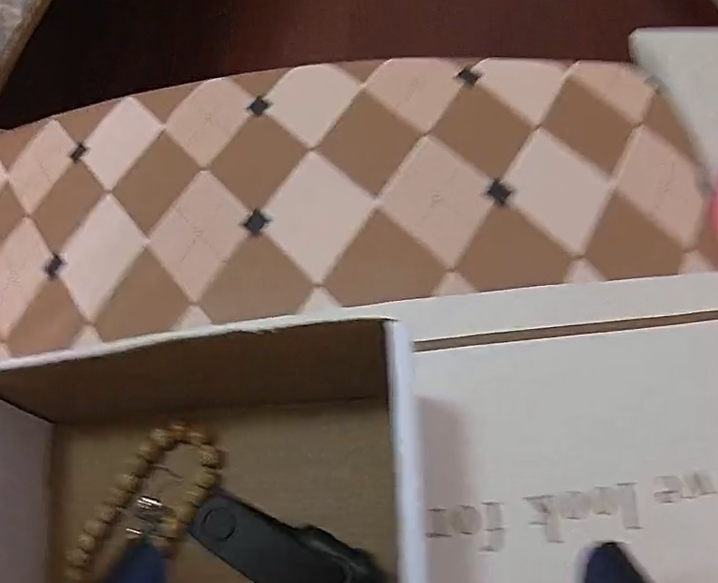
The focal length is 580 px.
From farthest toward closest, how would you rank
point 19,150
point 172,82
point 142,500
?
1. point 172,82
2. point 19,150
3. point 142,500

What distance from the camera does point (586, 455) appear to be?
21.7 cm

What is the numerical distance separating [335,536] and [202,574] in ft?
0.192

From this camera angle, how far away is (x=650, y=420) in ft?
0.720

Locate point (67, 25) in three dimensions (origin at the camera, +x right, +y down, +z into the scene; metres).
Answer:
(-0.722, -0.699, 1.217)

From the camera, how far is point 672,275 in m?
0.248

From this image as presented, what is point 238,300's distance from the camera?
0.268m

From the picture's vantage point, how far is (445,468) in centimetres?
22.2

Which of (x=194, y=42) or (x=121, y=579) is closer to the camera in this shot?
(x=121, y=579)

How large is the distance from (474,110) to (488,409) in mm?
167

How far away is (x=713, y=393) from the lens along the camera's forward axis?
0.221 metres

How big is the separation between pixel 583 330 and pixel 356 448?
0.366 ft

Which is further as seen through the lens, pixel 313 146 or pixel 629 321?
pixel 313 146

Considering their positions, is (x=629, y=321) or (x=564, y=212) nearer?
(x=629, y=321)

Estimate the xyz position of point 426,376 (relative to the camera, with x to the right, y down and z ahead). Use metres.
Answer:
(0.029, 0.035, 0.240)

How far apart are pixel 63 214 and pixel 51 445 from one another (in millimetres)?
141

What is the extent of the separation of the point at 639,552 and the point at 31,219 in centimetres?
37.0

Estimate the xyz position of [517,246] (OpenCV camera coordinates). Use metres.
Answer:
(0.074, -0.022, 0.263)

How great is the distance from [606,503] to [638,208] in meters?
0.147

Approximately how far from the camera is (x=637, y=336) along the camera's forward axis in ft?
0.777

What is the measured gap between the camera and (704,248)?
253mm

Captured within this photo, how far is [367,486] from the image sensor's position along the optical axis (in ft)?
0.724

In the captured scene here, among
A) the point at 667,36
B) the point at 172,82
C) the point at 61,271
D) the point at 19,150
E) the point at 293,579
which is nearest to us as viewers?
the point at 293,579
